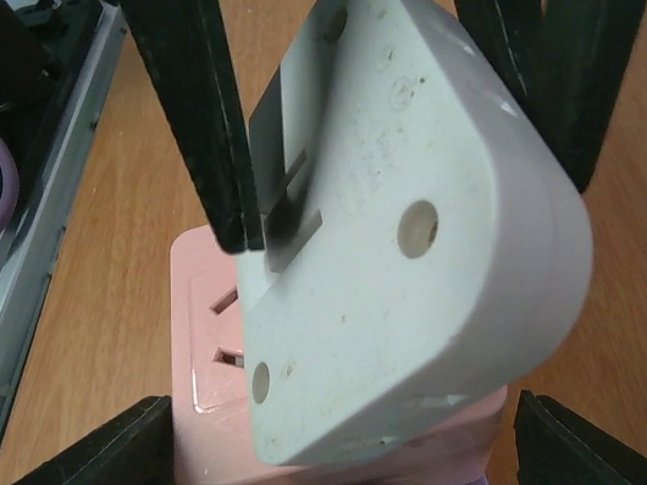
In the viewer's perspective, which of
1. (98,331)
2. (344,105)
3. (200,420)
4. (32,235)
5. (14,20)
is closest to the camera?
(344,105)

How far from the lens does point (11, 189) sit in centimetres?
24.4

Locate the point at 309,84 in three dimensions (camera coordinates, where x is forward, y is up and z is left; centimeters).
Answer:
(7.6, 2.5, 0.2)

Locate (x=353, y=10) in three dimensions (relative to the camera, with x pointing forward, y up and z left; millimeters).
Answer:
(68, 33, -4)

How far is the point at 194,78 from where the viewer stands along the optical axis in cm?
5.4

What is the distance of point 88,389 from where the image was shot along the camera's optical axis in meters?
0.199

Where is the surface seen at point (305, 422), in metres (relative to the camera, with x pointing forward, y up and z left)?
(0.061, -0.023, 0.002)

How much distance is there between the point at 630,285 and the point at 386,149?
0.162 m

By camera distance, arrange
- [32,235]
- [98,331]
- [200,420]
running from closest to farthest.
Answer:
1. [200,420]
2. [98,331]
3. [32,235]

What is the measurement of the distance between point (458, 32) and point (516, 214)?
0.108 ft

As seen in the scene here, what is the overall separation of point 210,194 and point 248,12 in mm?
308

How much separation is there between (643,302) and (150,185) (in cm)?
23.1

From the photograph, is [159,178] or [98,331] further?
[159,178]

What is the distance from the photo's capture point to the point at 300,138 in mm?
75

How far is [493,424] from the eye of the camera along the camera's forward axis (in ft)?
0.289

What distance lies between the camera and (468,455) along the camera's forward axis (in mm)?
100

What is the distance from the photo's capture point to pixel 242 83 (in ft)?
0.942

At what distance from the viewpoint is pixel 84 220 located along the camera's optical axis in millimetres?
252

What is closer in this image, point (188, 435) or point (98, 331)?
point (188, 435)

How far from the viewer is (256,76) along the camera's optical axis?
0.944 ft

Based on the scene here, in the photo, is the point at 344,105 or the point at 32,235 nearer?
the point at 344,105

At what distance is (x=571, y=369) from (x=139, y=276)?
0.185m
